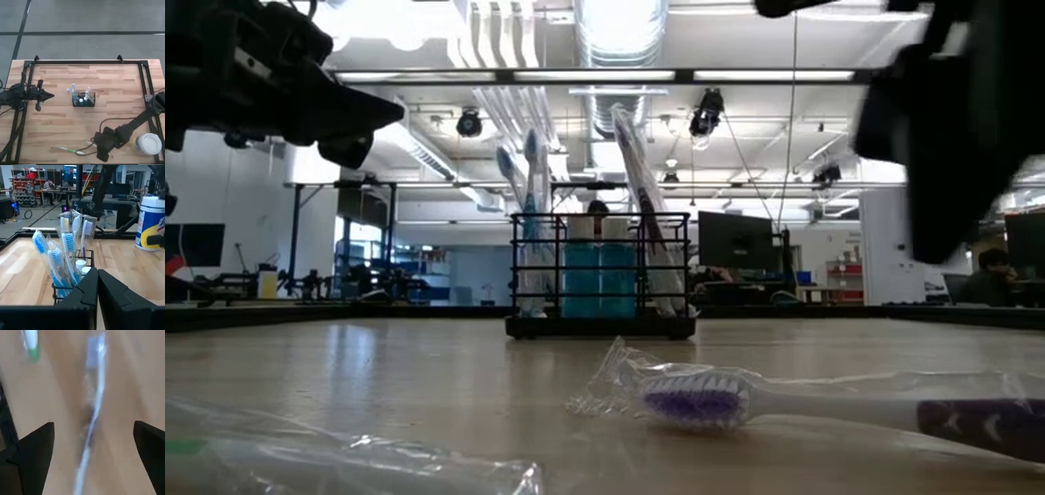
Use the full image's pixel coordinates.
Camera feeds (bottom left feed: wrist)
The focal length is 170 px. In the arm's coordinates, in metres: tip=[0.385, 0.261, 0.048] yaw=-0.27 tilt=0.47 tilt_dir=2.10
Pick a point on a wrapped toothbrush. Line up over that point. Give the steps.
Wrapped toothbrush: at (91, 408)
Spot straight below the gripper: (112, 418)
Offset right in the image ~ -0.019 m
Offset up in the image ~ 0.009 m
Image right, in the arm's axes = (cos(yaw), sin(yaw)) = (cos(-0.27), sin(-0.27)) = (0.964, -0.267)
Image up, in the arm's axes = (-sin(yaw), cos(yaw)) = (0.267, 0.964)
Move = offset right * image right + offset up * image up = -0.019 * (0.964, -0.267) + 0.009 * (0.267, 0.964) = (-0.016, 0.014) m
Target = tip + move = (0.385, 0.261) + (-0.016, 0.014) = (0.369, 0.275) m
Distance to move = sqrt((-0.016)**2 + 0.014**2) = 0.021 m
Lined up already (within 0.02 m)? 0.021 >= 0.02, so no
